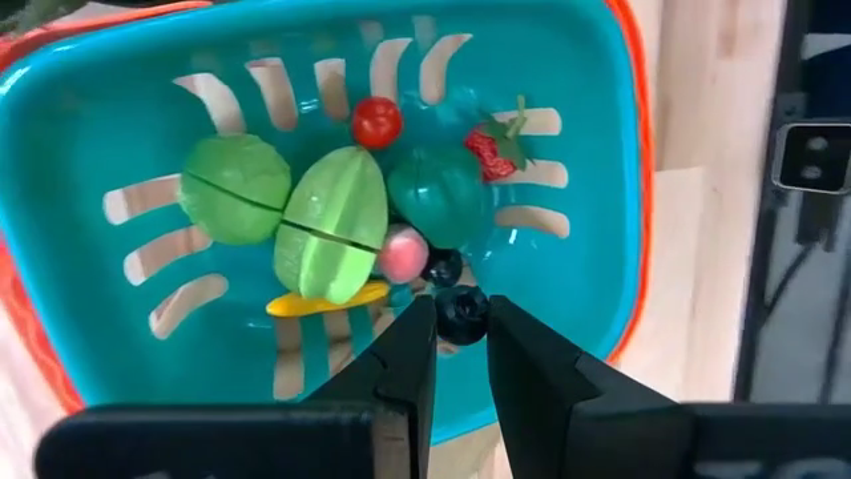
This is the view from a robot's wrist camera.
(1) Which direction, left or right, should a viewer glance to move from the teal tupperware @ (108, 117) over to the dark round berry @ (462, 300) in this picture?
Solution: right
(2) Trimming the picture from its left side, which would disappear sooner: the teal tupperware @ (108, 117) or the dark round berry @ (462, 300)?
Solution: the teal tupperware
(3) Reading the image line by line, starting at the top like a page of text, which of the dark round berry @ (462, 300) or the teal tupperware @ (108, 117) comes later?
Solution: the dark round berry
